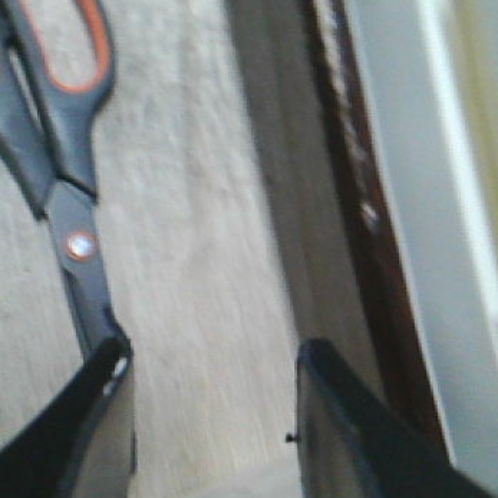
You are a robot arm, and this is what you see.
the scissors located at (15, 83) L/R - Left.
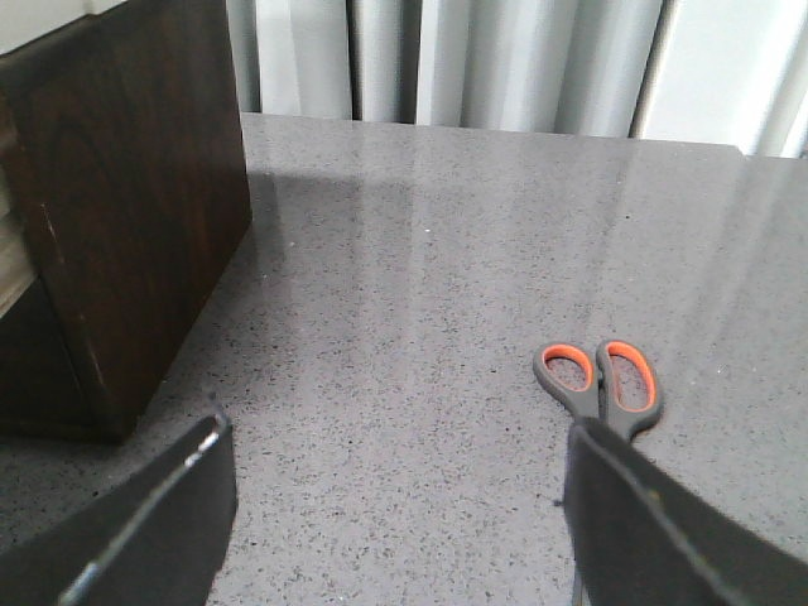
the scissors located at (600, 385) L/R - Right.
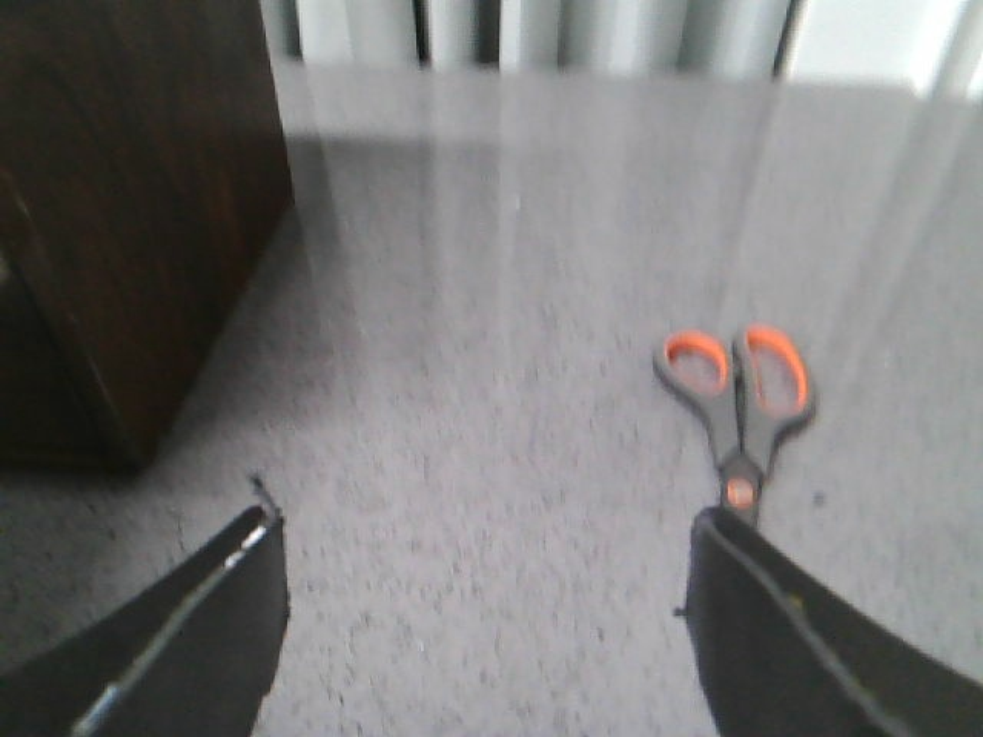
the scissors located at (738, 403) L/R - Right.
